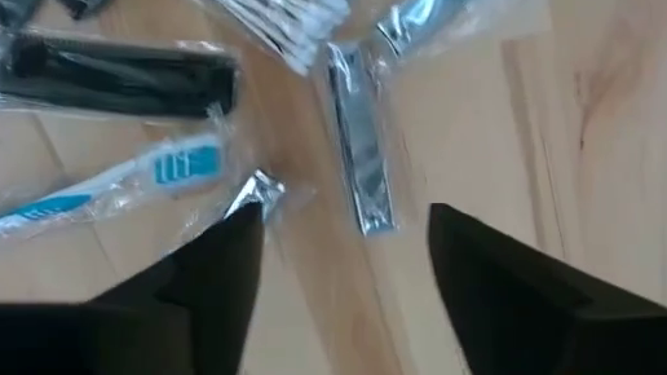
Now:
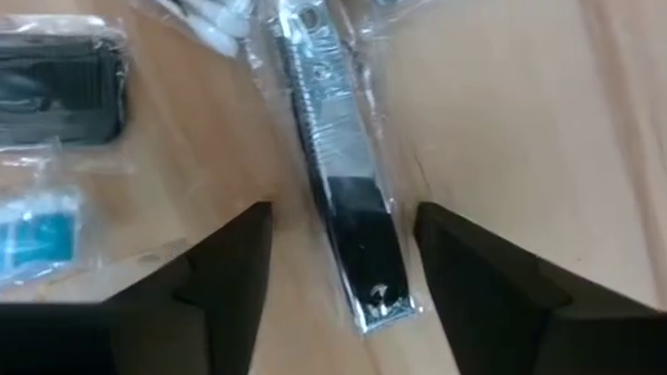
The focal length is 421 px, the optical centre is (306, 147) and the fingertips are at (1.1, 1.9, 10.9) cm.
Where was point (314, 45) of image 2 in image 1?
[351, 74]
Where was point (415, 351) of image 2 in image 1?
[391, 254]
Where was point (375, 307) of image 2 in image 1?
[372, 221]
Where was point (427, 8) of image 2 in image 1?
[416, 60]
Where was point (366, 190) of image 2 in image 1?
[372, 154]
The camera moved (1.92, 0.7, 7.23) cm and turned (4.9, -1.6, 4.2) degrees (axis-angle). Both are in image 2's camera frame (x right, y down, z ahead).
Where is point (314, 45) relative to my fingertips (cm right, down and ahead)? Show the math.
In image 1: (351, 74)
Lens distortion: small
With the camera's turn undone = (351, 74) rotated by (-4.9, 1.6, -4.2) degrees = (358, 107)
Disparity in y = 107 − 45 = 62 px
Pixels from centre = 107 − 147 = -40 px
Depth = (focal length × move down − pixels from centre × move ahead) ÷ disparity = (421 × 0.7 − (-40) × 7.23) ÷ 62 = (294.7 − (-289.2)) ÷ 62 = 583.9 ÷ 62 = 9.4 cm
Right of the camera = (x − centre x) × depth ÷ focal length = (314 − 306) × 9.4 ÷ 421 = 0.2 cm
Down from the camera = (y − centre y) × depth ÷ focal length = (45 − 147) × 9.4 ÷ 421 = -2.3 cm
From the fingertips = (right, down, depth) − fingertips = (0.2, -2.3, 9.4) − (1.1, 1.9, 10.9) = (-0.9, -4.2, -1.5) cm
Between the fingers? no
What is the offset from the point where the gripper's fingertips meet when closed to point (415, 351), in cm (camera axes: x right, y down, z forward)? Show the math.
In image 1: (391, 254)
Lens distortion: small
With the camera's turn undone = (391, 254) rotated by (-4.9, 1.6, -4.2) degrees = (415, 287)
Disparity in y = 287 − 351 = -64 px
Pixels from centre = 287 − 147 = 140 px
Depth = (focal length × move down − pixels from centre × move ahead) ÷ disparity = (421 × 0.7 − 140 × 7.23) ÷ (-64) = (294.7 − 1012.2) ÷ (-64) = -717.5 ÷ (-64) = 11.2 cm
Right of the camera = (x − centre x) × depth ÷ focal length = (415 − 306) × 11.2 ÷ 421 = 2.9 cm
Down from the camera = (y − centre y) × depth ÷ focal length = (351 − 147) × 11.2 ÷ 421 = 5.4 cm
From the fingertips = (right, down, depth) − fingertips = (2.9, 5.4, 11.2) − (1.1, 1.9, 10.9) = (1.8, 3.5, 0.3) cm
Between the fingers? no
